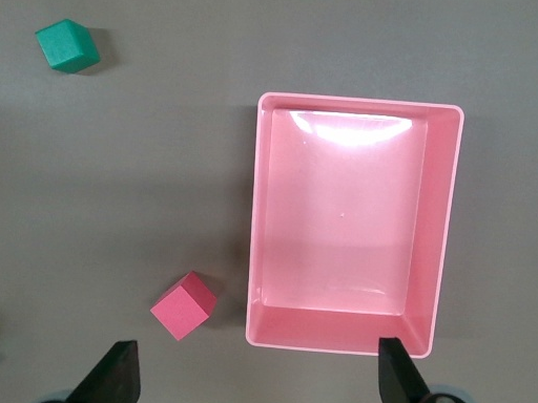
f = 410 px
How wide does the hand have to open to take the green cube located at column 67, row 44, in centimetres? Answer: About 6.5 cm.
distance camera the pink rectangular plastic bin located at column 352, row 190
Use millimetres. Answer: 585 mm or so.
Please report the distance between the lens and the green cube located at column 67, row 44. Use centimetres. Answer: Roughly 52.1 cm from the viewpoint.
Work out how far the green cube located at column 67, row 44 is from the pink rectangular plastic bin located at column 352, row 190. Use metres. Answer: I get 0.426 m.
